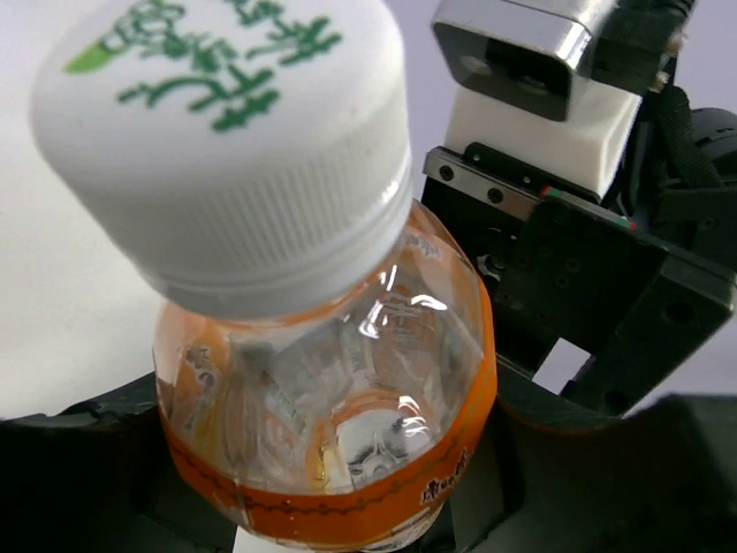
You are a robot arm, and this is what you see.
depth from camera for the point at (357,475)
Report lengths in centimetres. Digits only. 7.4
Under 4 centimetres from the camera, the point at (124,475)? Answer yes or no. no
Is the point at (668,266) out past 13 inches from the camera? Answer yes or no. no
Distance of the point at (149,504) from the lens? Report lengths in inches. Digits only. 2.8
